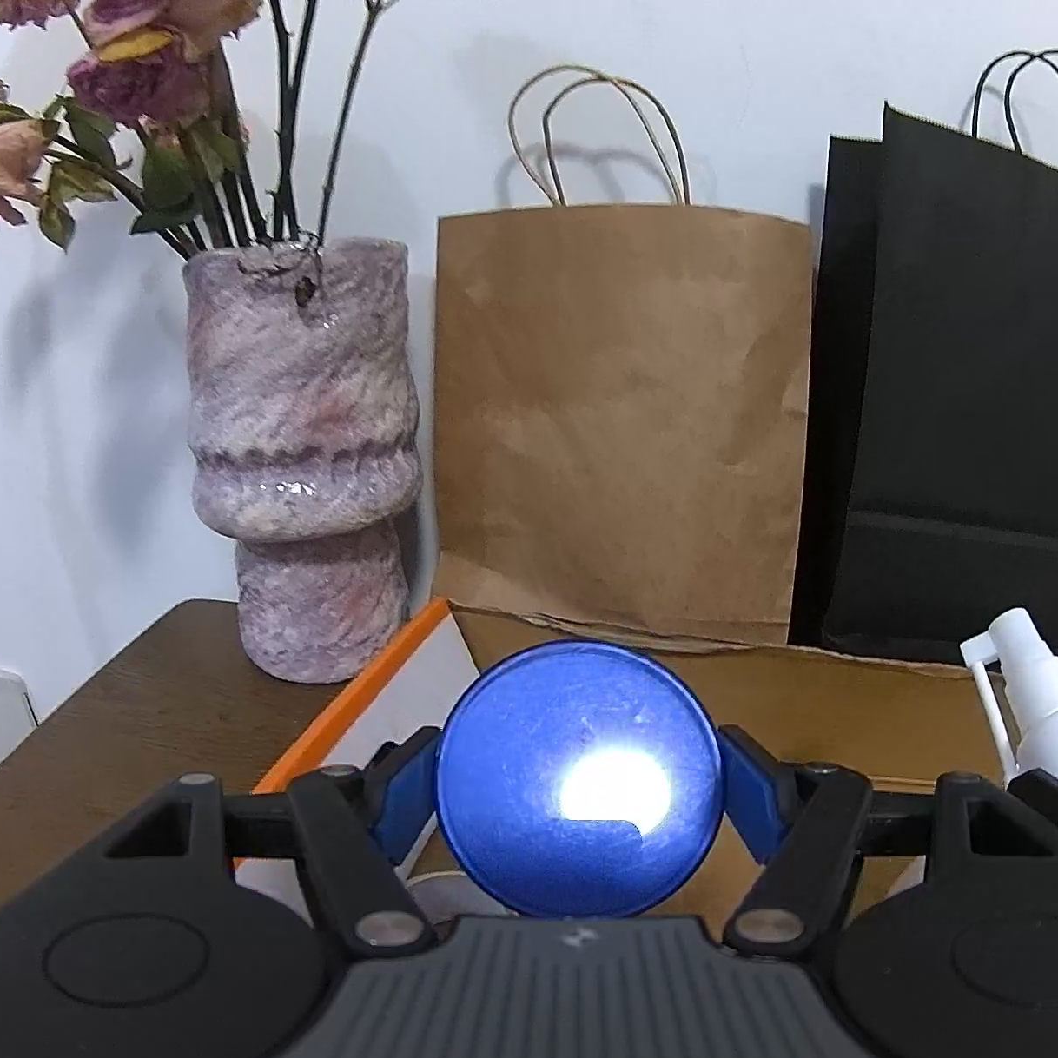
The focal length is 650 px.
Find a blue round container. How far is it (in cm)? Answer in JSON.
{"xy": [578, 774], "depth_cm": 12.8}
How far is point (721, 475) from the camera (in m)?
0.31
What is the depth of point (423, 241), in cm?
34.1
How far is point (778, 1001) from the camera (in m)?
0.05
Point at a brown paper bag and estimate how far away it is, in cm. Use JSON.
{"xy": [621, 354], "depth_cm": 30.5}
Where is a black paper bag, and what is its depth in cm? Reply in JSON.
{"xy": [1021, 334], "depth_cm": 23.8}
